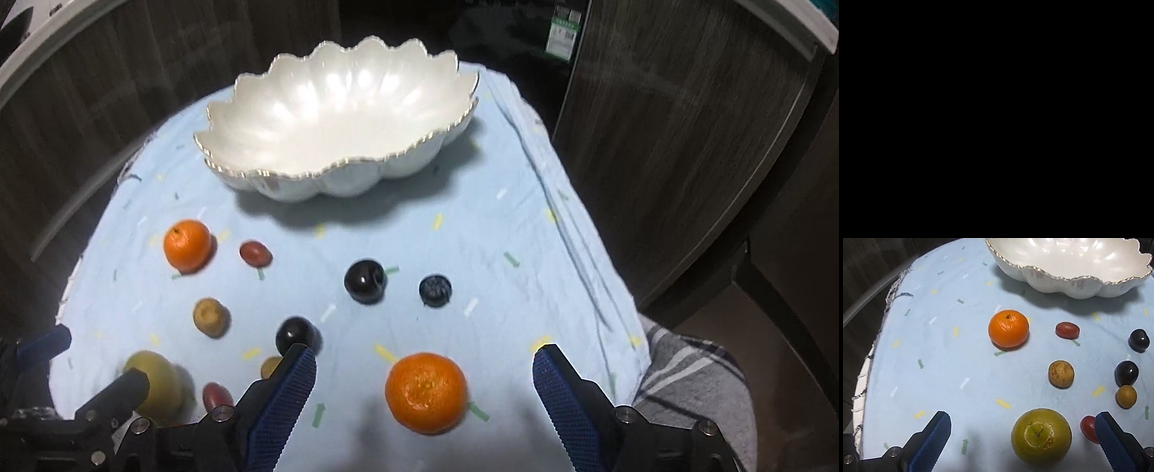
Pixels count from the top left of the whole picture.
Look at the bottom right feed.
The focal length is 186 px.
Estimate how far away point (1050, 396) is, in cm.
18.3
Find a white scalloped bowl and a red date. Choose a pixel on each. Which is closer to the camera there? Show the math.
White scalloped bowl: at (1085, 280), depth ≈ 18.4 cm
Red date: at (1067, 330), depth ≈ 21.5 cm
Compare the depths: 18.4 < 21.5
Closer to the camera: white scalloped bowl
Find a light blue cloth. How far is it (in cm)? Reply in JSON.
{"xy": [952, 367], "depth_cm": 20.4}
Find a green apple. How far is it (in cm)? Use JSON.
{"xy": [1041, 435], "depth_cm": 12.6}
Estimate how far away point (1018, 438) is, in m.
0.130
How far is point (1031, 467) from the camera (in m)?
0.146
